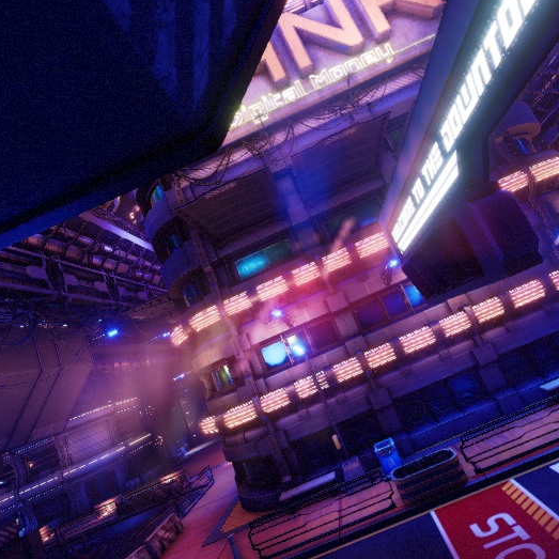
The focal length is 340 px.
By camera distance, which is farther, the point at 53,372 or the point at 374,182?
the point at 53,372

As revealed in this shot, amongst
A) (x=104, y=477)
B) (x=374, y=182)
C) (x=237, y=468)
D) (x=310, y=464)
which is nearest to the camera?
(x=310, y=464)

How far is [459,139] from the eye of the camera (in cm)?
252

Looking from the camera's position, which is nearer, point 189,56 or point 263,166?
point 189,56

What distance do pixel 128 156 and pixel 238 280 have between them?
50.7 ft

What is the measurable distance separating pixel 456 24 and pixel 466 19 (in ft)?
0.32

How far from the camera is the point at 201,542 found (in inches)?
593

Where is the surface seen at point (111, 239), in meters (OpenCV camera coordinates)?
(-11.87, -2.80, 25.37)

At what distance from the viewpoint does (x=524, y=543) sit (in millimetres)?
7363

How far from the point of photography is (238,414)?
15182 mm

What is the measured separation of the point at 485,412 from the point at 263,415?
9.61m

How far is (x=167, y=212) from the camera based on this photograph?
18.4 meters

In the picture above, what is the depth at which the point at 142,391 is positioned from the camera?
43.6 m

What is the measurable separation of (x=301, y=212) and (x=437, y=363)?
9.50 metres

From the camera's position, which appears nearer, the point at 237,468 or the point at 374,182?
the point at 374,182

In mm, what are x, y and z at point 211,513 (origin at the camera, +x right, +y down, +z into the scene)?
(-3558, 12406, 18187)

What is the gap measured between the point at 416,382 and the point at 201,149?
595 inches

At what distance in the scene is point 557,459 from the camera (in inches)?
385

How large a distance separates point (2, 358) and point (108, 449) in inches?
876

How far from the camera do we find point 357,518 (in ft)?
36.7

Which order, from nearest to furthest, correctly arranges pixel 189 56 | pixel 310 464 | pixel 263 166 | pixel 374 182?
1. pixel 189 56
2. pixel 310 464
3. pixel 374 182
4. pixel 263 166

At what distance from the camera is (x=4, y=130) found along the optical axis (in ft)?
5.83

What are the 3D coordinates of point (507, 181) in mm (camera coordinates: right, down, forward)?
(10243, -4407, 14739)
